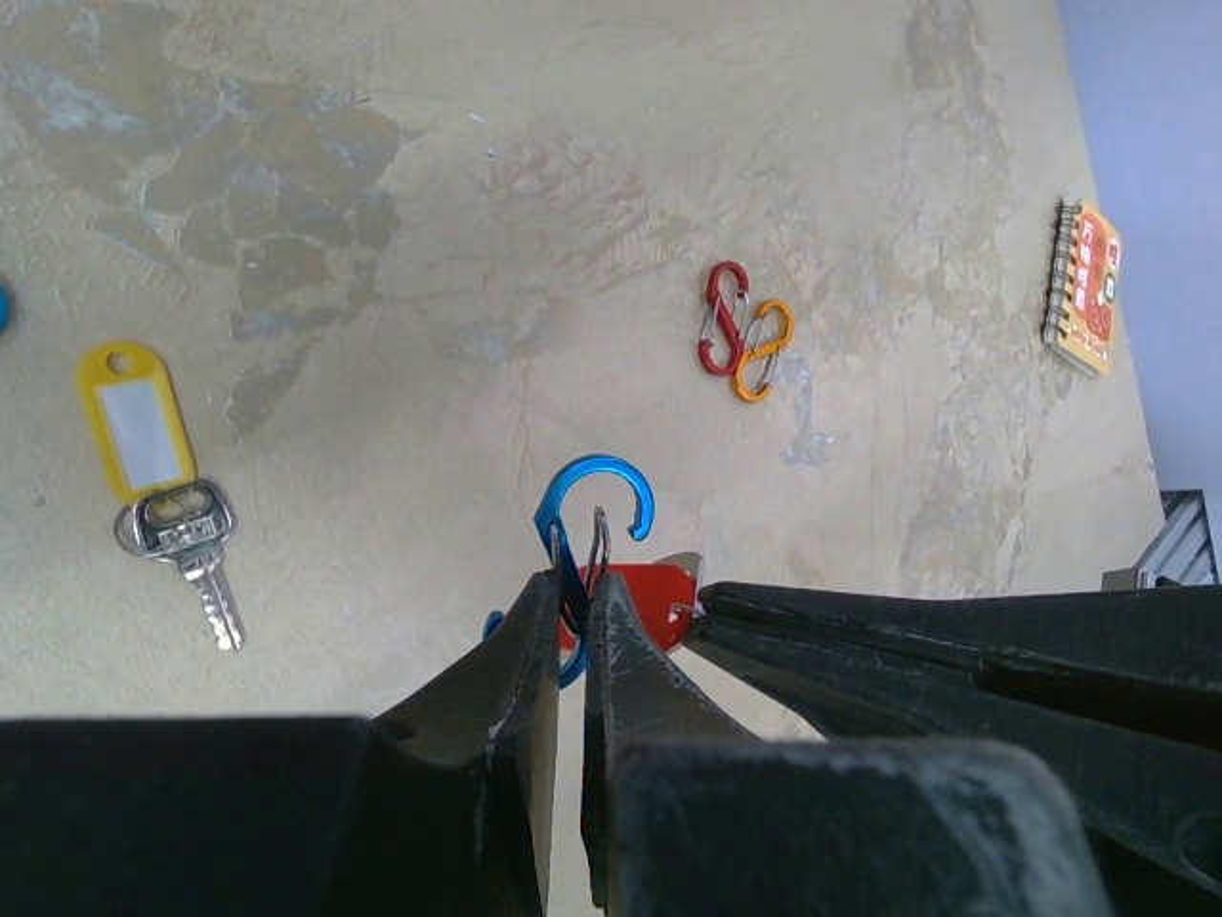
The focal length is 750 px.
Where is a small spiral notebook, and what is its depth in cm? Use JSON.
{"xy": [1083, 285], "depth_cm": 50.0}
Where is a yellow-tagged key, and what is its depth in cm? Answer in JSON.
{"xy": [128, 400], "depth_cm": 21.0}
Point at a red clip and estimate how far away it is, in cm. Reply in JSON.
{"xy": [718, 310], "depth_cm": 32.9}
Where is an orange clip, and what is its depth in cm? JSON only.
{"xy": [770, 352], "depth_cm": 34.6}
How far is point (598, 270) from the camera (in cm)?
29.9
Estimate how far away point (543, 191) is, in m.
0.285
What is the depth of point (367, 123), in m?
0.248
